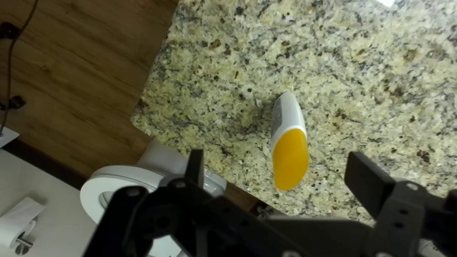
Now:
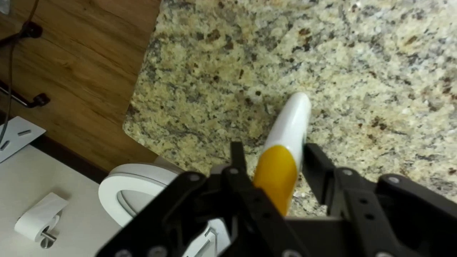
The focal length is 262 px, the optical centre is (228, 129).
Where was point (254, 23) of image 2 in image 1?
[247, 36]
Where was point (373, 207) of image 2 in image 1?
on the gripper
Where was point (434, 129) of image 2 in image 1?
[379, 117]
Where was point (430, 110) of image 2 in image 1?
[376, 103]
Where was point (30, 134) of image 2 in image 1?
[2, 138]
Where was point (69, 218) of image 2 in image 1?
[46, 223]
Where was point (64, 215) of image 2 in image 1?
[41, 220]
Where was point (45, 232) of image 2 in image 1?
[20, 238]
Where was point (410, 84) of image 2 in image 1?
[361, 84]
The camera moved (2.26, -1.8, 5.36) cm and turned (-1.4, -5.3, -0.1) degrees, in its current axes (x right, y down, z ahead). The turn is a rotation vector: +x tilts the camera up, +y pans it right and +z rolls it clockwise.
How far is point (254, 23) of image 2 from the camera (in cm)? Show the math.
Match in image 1: (247, 36)
Lens distortion: small
Without the rotation = (247, 36) rotated by (1.4, 5.3, 0.1) degrees = (272, 28)
Disparity in x = 272 - 254 = 18 px
Pixels from centre = 272 - 228 = 44 px
Depth = (focal length · move right - pixels from centre · move ahead) / disparity = (262 · 2.26 - 44 · 5.36) / 18 = (592.12 - 235.84) / 18 = 356.28 / 18 = 19.8 cm
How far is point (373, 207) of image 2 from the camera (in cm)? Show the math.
Match in image 1: it moves with the camera, so can't triangulate
Depth ≈ 9.3 cm
